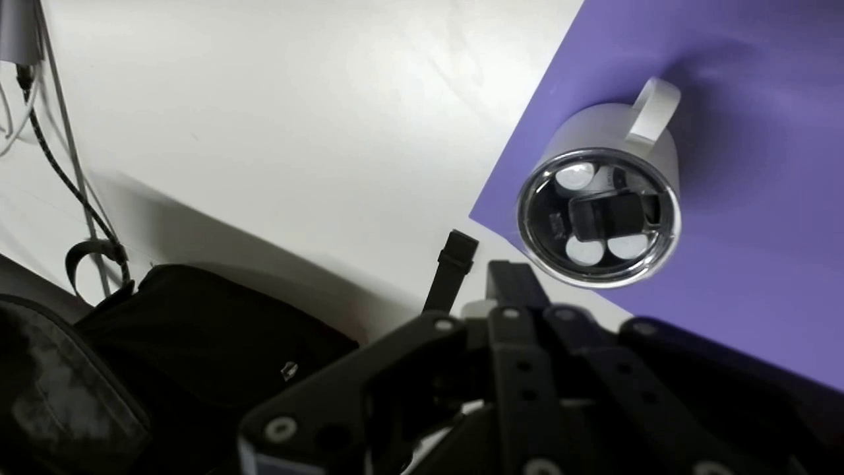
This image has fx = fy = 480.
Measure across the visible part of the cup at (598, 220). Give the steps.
Physical span ≈ 11.9 cm
Opposite edges: (598, 104), (599, 288)
Span in the image = sqrt((599 - 598)^2 + (288 - 104)^2) = 184 px
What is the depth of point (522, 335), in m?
0.117
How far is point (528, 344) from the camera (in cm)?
11.0
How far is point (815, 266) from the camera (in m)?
0.324
